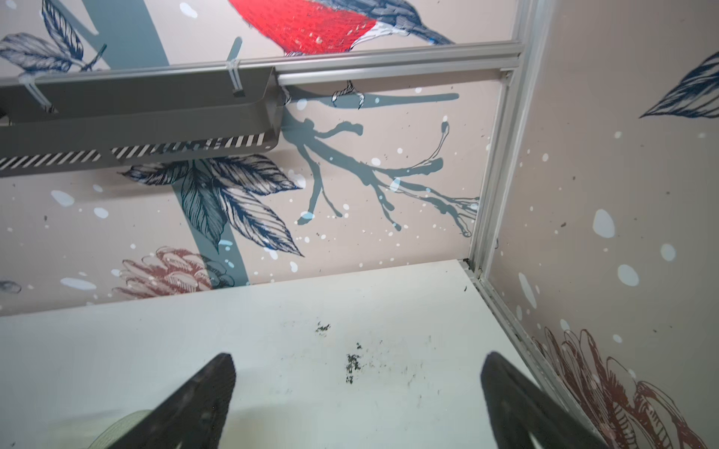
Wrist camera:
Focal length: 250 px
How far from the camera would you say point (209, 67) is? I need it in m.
0.373 metres
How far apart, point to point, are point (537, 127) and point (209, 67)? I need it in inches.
20.7 inches
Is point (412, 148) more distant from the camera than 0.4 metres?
yes
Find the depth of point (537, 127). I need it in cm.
41.8 centimetres
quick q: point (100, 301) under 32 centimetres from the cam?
no
